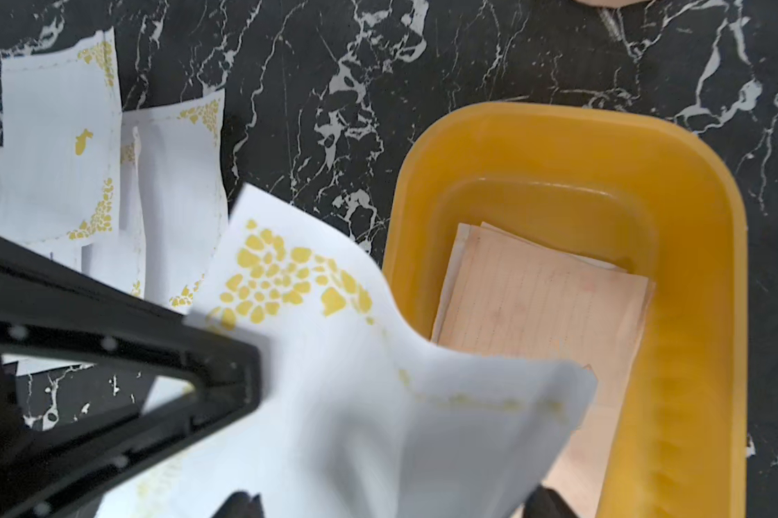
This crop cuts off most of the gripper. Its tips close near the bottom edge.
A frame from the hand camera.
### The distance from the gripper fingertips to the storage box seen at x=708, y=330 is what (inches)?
7.7in

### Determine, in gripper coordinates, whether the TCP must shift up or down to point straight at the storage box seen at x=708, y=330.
down

